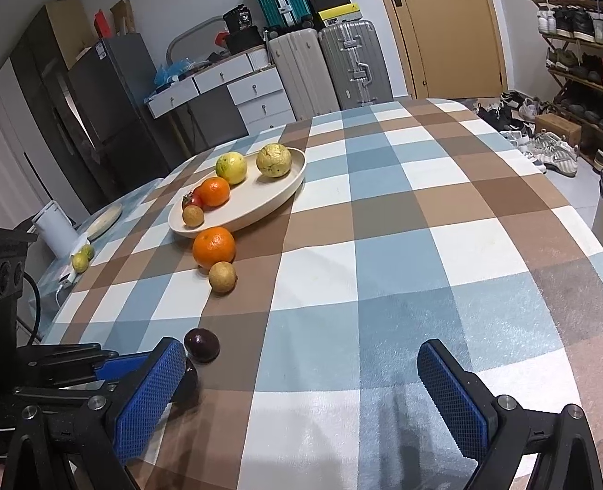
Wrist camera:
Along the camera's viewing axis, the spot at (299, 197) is 322 mm out.
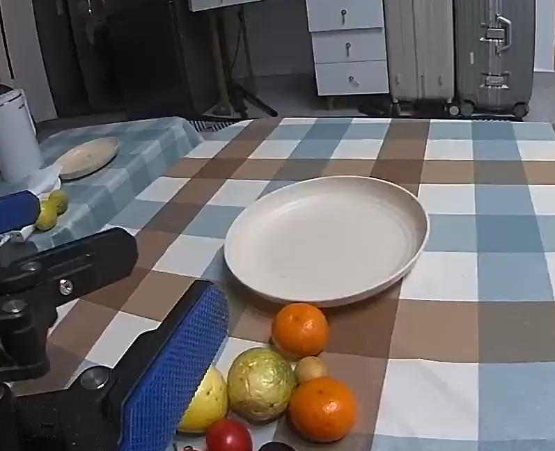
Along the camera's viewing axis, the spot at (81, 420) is 70 mm out.
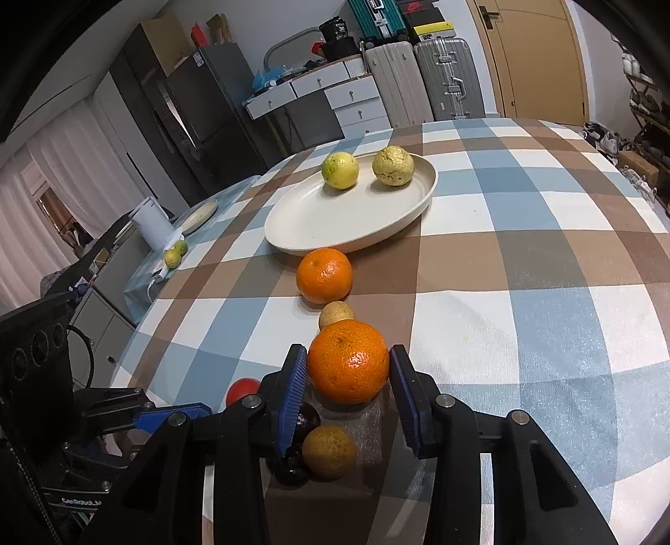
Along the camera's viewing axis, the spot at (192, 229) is 785 mm out.
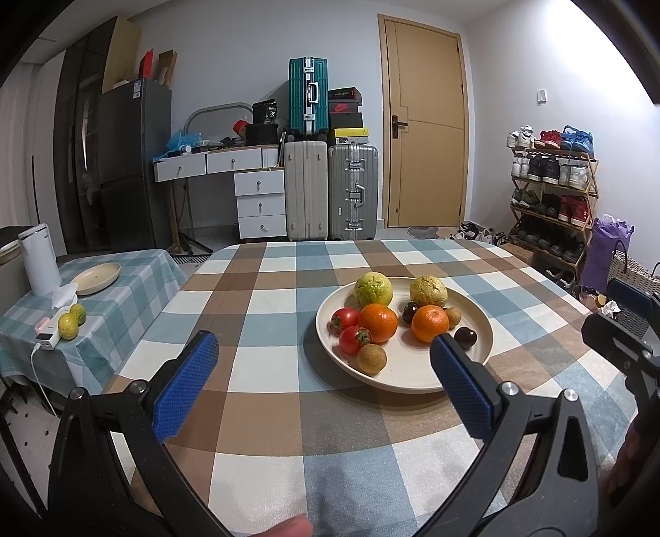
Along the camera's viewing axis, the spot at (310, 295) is 358 mm out.
